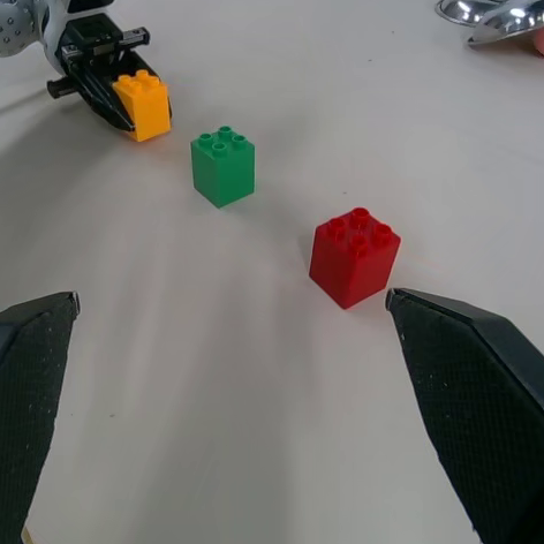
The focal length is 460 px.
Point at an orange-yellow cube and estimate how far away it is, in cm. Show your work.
Position in the image: (142, 92)
Edges: (135, 75), (157, 135)
Span in pixels = √((157 - 135)² + (135 - 75)²) = 64 px
True span ≈ 4.9 cm
Distance from the camera = focal length · true span / span in pixels = 460 · 4.9 / 64 = 35.2 cm
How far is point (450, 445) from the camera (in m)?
0.08
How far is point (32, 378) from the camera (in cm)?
7.6
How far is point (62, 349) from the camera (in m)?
0.10
